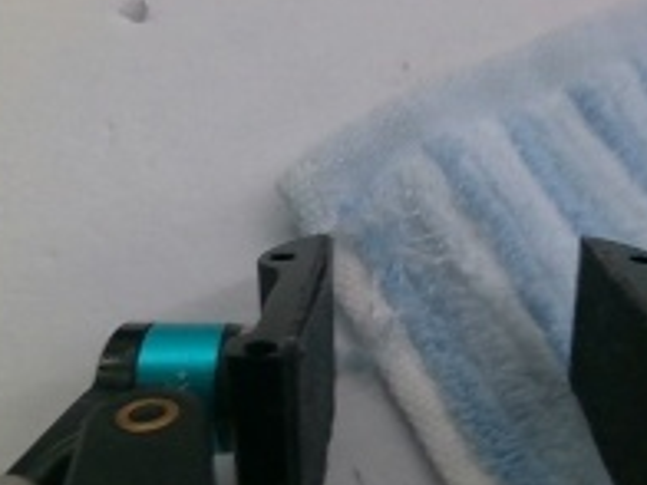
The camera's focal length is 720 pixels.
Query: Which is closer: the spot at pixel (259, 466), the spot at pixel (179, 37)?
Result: spot at pixel (259, 466)
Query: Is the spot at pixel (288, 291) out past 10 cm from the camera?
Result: no
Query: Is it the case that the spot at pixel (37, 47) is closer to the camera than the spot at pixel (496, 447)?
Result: no
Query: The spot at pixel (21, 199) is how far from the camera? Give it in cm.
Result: 12
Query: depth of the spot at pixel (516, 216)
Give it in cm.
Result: 10
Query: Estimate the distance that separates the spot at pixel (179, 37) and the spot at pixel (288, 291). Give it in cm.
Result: 8
